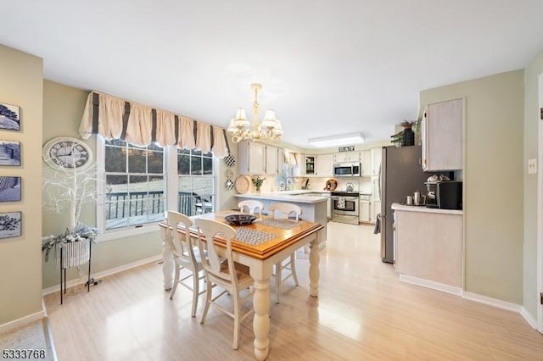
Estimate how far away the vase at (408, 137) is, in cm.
313.7
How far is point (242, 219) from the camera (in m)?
2.322
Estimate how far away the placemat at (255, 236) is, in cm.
186.1
